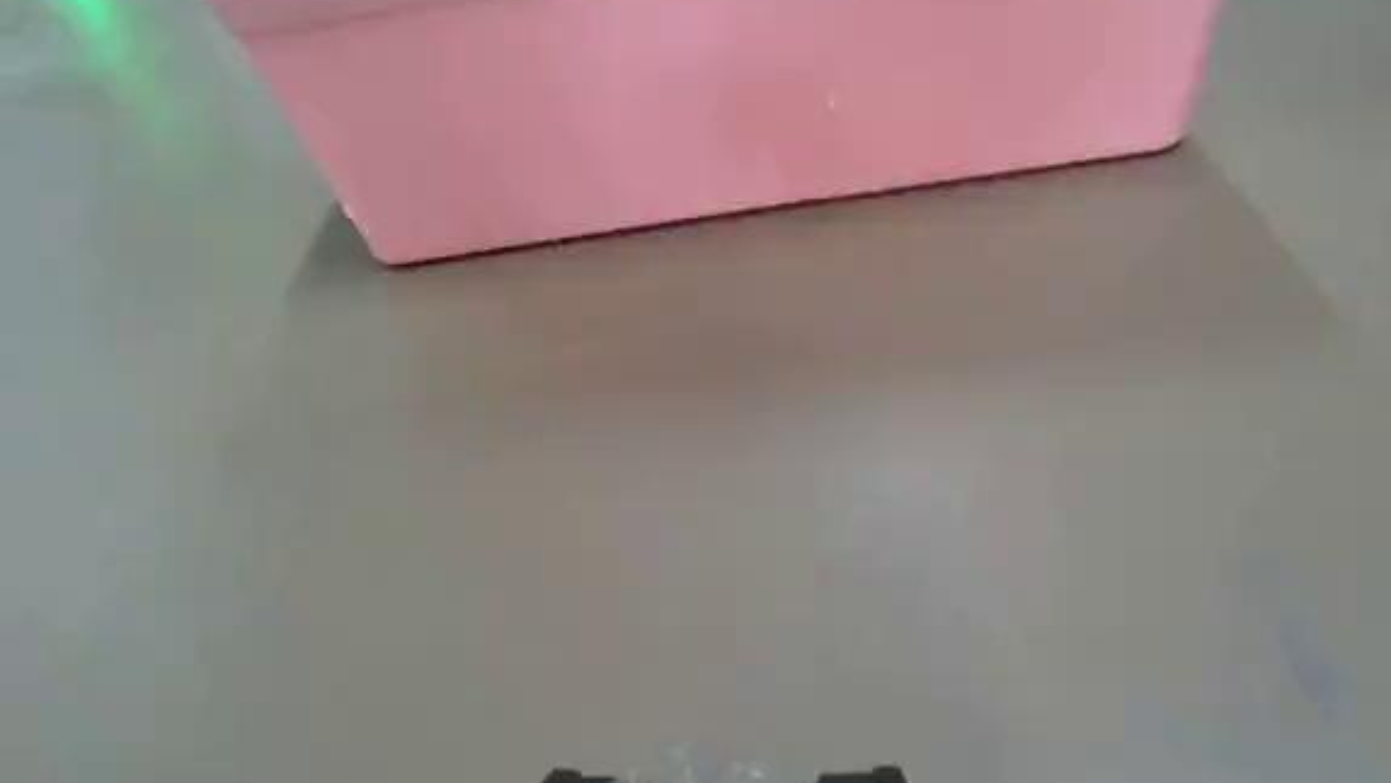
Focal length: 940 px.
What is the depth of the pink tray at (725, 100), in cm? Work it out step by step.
Physical size ≈ 30.1 cm
Edge pixels: (277, 95), (1193, 95)
Size in the image = 1193 - 277 = 916 px
Distance from the camera = focal length · physical size / size in the image = 940 · 30.1 / 916 = 30.9 cm
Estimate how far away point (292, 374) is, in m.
0.31
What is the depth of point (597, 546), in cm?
23.9
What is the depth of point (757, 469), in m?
0.25
